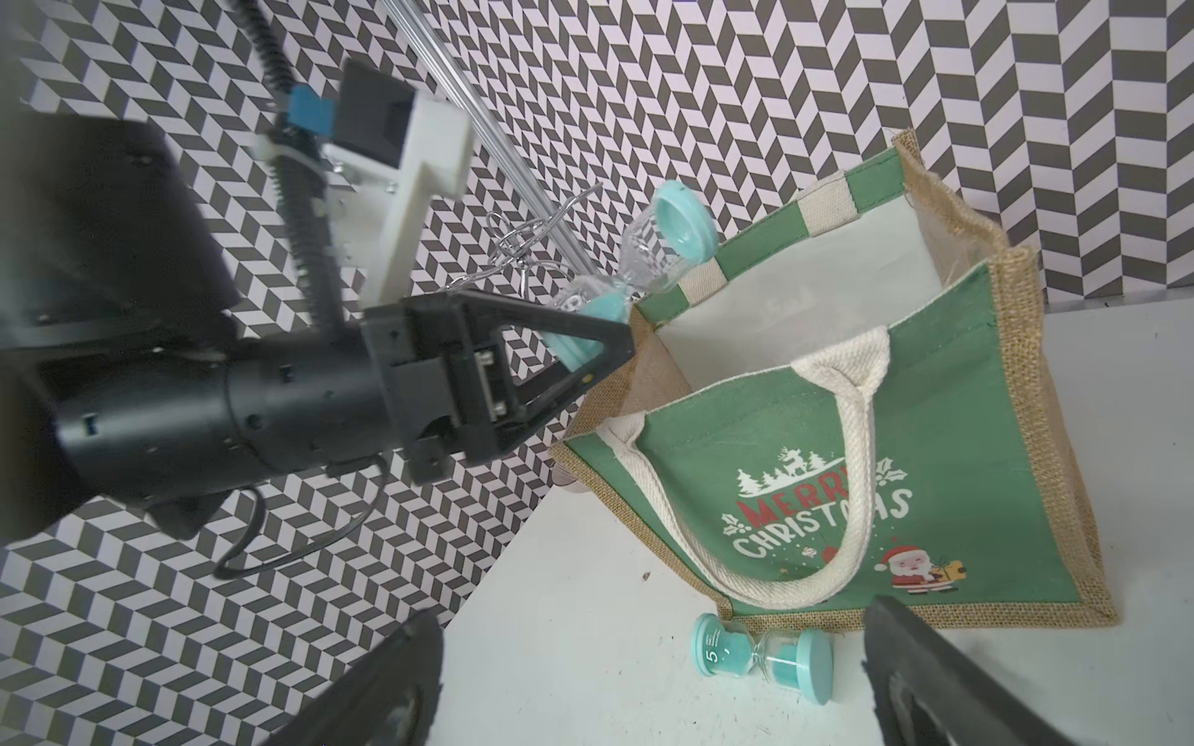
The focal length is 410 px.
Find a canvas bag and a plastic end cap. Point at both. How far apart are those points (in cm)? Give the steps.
Canvas bag: at (939, 501), depth ≈ 22.7 cm
Plastic end cap: at (681, 216), depth ≈ 20.3 cm
Offset across the image ≈ 19.8 cm
Depth offset = 22.7 - 20.3 = 2.4 cm
Distance = sqrt(offset across the image^2 + depth offset^2) = sqrt(19.8^2 + 2.4^2) = 19.9 cm
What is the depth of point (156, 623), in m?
0.50
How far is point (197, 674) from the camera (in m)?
0.52
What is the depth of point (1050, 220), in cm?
36.6
